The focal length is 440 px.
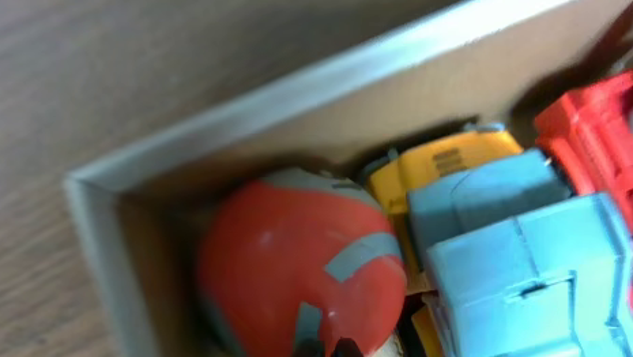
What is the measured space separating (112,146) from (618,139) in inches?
7.71

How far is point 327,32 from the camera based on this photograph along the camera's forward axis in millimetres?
205

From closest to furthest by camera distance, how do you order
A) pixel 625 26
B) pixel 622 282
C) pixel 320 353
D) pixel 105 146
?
pixel 320 353, pixel 622 282, pixel 625 26, pixel 105 146

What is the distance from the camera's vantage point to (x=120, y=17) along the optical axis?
217 mm

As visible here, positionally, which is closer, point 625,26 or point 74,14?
point 625,26

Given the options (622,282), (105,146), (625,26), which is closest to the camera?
(622,282)

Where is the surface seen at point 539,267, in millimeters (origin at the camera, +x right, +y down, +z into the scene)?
(58, 23, 113)

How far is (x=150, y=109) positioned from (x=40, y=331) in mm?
108

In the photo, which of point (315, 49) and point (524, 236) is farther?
point (315, 49)

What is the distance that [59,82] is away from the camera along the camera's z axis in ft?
0.69

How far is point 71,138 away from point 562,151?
7.94 inches

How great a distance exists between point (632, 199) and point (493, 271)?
0.05m

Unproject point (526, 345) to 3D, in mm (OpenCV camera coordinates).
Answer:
(56, 44, 114)

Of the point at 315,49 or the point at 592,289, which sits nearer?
the point at 592,289

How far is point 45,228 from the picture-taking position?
19.6cm

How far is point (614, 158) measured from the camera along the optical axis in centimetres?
12.9

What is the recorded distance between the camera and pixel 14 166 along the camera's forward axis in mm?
204

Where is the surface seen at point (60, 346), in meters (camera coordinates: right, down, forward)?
(-0.109, 0.071, 0.184)

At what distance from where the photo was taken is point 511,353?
0.11m

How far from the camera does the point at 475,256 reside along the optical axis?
4.65 inches

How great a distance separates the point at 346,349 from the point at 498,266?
0.179 feet

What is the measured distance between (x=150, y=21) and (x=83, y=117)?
0.182 ft

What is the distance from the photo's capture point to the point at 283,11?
0.687ft
